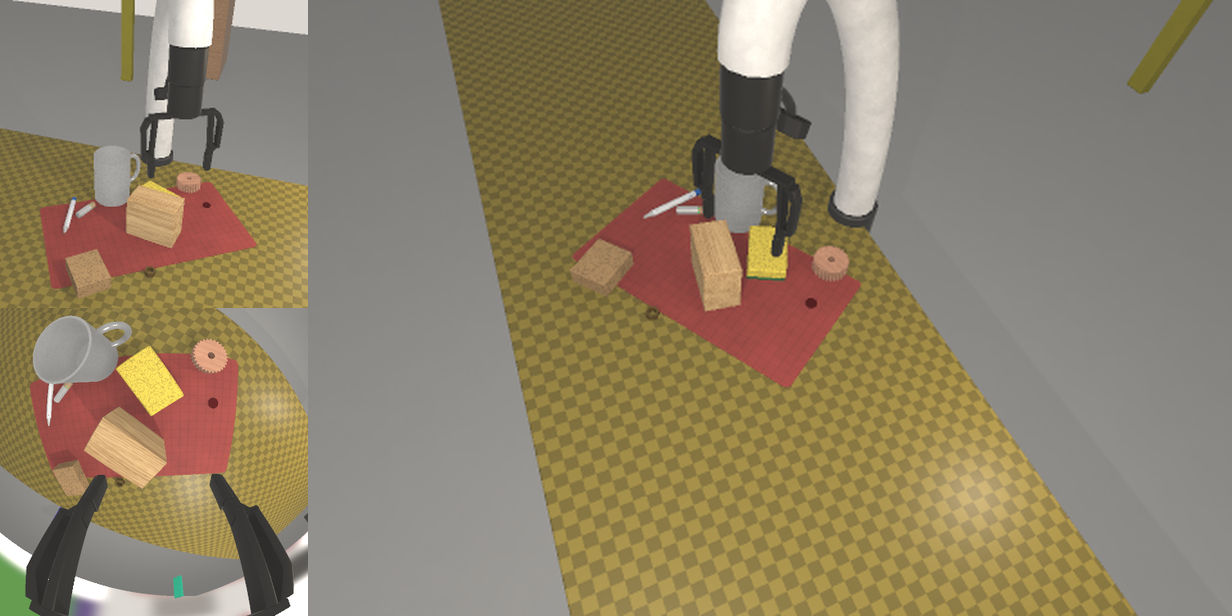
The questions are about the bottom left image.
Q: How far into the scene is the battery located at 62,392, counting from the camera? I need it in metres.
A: 0.217 metres
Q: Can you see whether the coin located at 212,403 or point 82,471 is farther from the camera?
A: point 82,471
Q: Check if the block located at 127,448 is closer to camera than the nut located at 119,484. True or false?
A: true
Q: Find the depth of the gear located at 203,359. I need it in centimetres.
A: 18.6 centimetres
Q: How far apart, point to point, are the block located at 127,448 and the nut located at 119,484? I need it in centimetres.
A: 16.2 centimetres
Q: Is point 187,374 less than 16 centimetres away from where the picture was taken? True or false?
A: false
